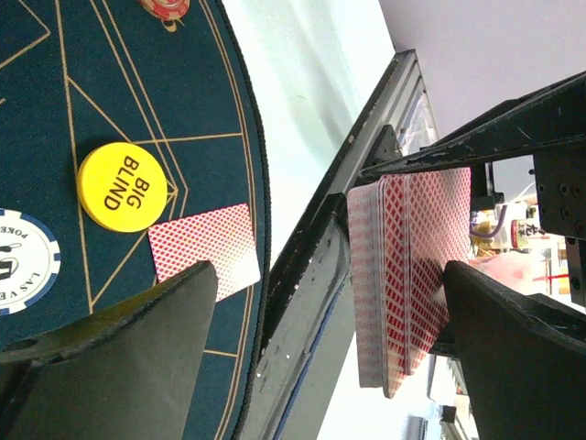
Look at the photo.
How far past the fingertips, in the pointing direction, is the yellow disc?
Answer: About 7.5 cm, forward only.
What distance is the blue-white chip at pixel [0, 245] from the robot's fingertips?
Answer: The gap is 12.4 cm.
right shift needed to reach the yellow disc?
Answer: No.
